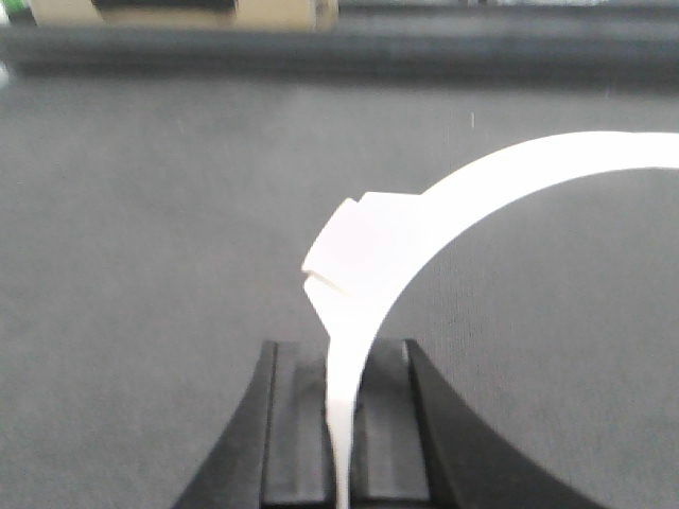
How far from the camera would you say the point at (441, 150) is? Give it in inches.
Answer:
25.9
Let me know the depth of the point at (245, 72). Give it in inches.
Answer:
33.2
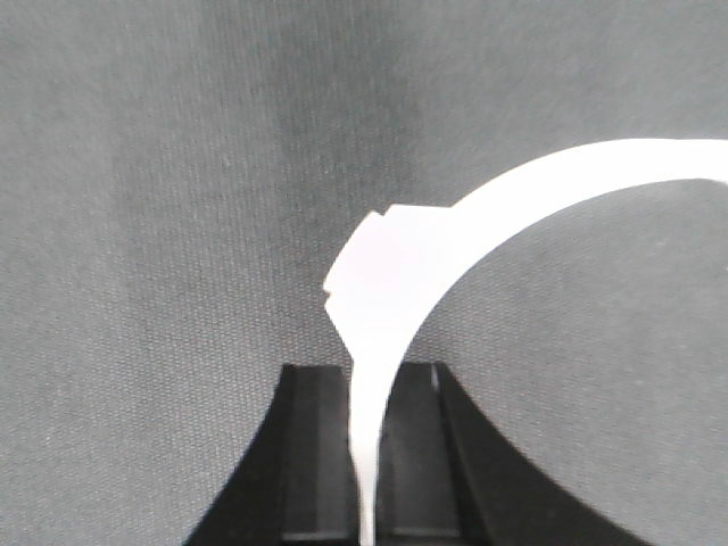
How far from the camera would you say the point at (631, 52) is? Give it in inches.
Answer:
8.5
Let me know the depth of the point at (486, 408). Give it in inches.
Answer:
8.9
